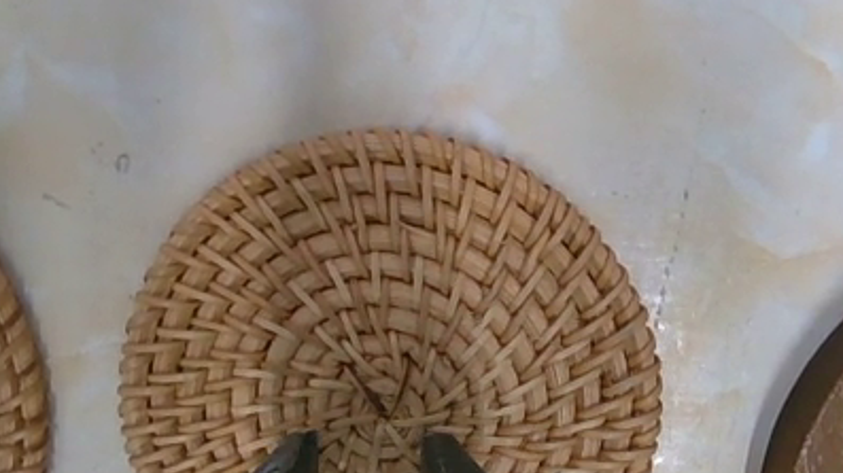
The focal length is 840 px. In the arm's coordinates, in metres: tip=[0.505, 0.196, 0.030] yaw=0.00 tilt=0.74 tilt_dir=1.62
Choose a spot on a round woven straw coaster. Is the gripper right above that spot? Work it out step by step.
Round woven straw coaster: pixel (374, 289)
Spot straight below the gripper: (370, 440)
Error right in the picture ≈ 0.001 m
Error up in the picture ≈ 0.027 m
Picture right, in the arm's axes = (cos(yaw), sin(yaw)) = (cos(0.00), sin(0.00)) = (1.000, 0.000)
Picture up, in the arm's axes = (-sin(yaw), cos(yaw)) = (0.000, 1.000)
Move = error right × picture right + error up × picture up = 0.001 × (1.000, 0.000) + 0.027 × (0.000, 1.000) = (0.001, 0.027) m
Target = tip + move = (0.505, 0.196) + (0.001, 0.027) = (0.506, 0.223) m
Length of the move = √(0.001² + 0.027²) = 0.027 m
Lined up (within 0.02 m)? 0.027 ≥ 0.02, so no
